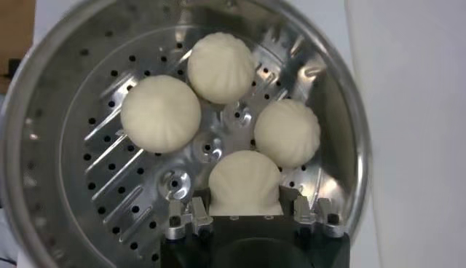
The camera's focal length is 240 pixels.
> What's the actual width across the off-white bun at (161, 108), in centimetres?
Roughly 7.0 cm.
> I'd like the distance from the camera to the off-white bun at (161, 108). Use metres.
0.212 m from the camera.
